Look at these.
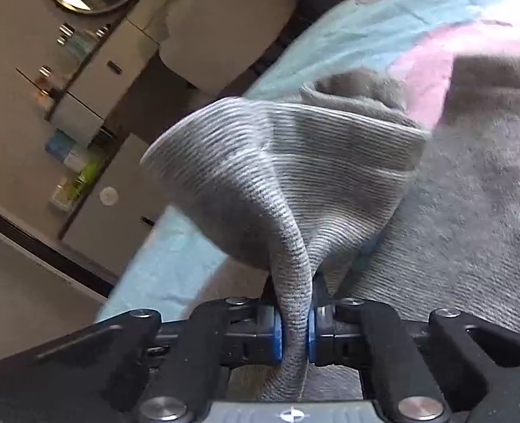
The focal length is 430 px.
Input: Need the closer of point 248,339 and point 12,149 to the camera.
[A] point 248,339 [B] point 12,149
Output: [A]
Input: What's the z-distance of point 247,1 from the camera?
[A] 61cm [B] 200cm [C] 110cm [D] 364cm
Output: [C]
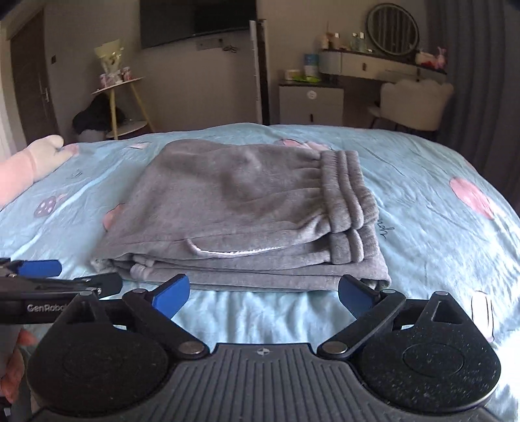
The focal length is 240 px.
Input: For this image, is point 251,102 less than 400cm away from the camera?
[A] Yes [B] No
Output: [A]
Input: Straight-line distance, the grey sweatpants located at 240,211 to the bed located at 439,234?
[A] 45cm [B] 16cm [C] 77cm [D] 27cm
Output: [D]
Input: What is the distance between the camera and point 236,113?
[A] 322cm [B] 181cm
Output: [B]
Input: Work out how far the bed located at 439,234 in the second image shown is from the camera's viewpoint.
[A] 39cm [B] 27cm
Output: [B]
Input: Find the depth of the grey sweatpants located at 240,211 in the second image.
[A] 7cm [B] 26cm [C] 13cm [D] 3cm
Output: [B]
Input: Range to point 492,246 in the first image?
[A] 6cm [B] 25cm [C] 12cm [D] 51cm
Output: [C]
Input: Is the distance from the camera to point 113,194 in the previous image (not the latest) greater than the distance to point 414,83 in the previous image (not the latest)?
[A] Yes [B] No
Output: [A]
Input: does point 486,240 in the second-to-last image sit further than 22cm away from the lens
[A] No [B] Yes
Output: [A]
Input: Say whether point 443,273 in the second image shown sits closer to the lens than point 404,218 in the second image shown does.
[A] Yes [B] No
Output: [A]
